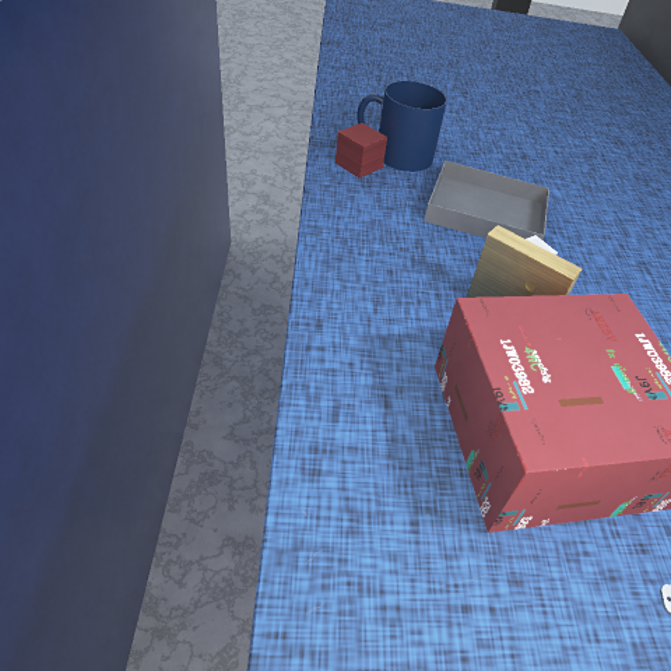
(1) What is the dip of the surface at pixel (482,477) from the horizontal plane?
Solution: About 90 degrees
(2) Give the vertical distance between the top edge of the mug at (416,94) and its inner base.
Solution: About 0.090 m
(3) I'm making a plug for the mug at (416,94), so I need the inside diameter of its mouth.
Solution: About 0.084 m
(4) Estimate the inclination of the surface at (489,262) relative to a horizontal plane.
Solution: About 90 degrees
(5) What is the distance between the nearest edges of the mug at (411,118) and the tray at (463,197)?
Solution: About 0.026 m
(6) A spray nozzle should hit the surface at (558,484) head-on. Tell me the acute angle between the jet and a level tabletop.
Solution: About 0 degrees
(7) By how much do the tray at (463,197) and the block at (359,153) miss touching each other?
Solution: About 0.084 m
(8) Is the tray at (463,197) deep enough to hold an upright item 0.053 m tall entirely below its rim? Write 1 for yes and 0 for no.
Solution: 0
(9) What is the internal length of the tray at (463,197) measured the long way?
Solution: About 0.149 m
